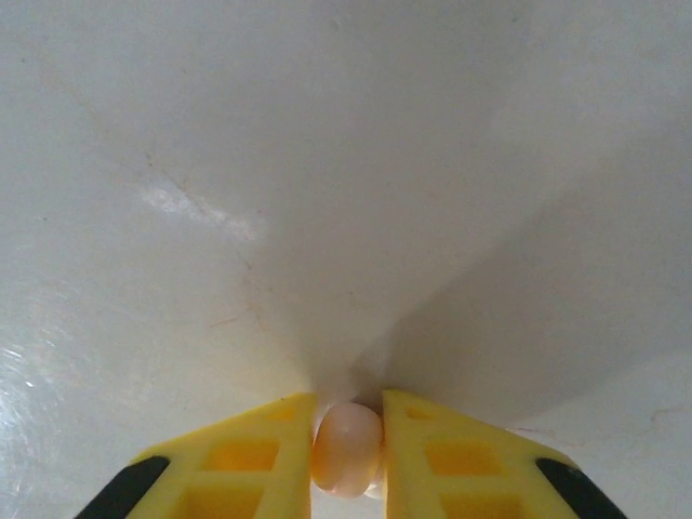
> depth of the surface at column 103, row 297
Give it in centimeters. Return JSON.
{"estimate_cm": 8.7}
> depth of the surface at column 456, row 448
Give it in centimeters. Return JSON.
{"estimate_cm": 7.0}
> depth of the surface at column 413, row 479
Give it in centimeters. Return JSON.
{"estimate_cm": 5.9}
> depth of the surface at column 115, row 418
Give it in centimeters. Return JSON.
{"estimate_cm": 10.8}
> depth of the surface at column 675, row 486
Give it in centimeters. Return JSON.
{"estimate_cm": 9.3}
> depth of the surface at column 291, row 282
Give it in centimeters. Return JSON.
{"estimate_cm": 7.8}
